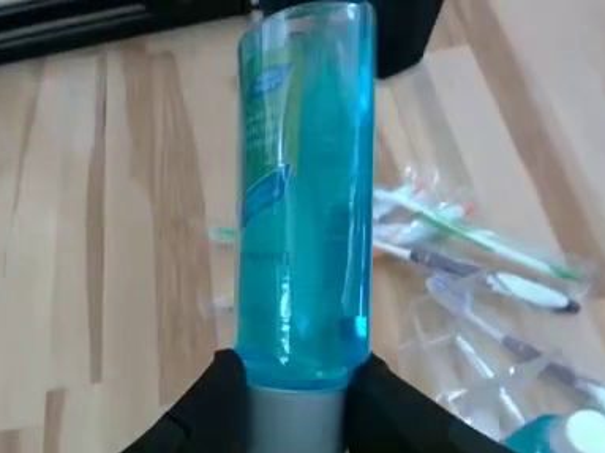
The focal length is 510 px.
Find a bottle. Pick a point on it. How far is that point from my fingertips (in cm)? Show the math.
Where the fingertips would meet: pixel (296, 373), depth ≈ 10.9 cm
Bottle: pixel (307, 56), depth ≈ 9.5 cm
Forward = object depth - fingertip depth = 9.5 - 10.9 = -1.4 cm
Right of the fingertips ≈ 0.1 cm
Down from the fingertips ≈ -6.1 cm
Straight-line distance = √(forward² + right² + down²) = √((-1.4)² + 0.1² + (-6.1)²) = 6.3 cm
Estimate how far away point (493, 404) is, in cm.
33.9
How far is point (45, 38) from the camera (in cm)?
54.7
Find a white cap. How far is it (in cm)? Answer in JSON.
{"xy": [297, 417], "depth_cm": 9.2}
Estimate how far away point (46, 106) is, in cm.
52.3
